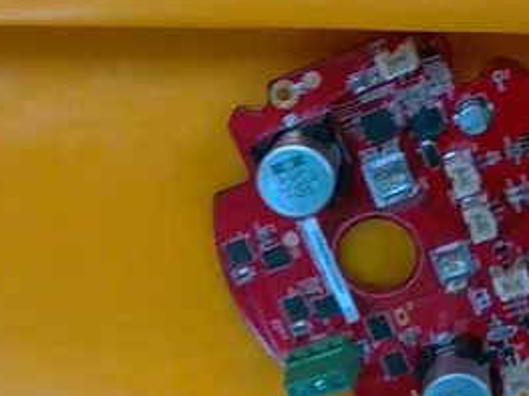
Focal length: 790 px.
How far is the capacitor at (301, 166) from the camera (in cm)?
16.8
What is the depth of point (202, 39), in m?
0.171
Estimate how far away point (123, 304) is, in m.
0.193
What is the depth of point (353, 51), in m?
0.167
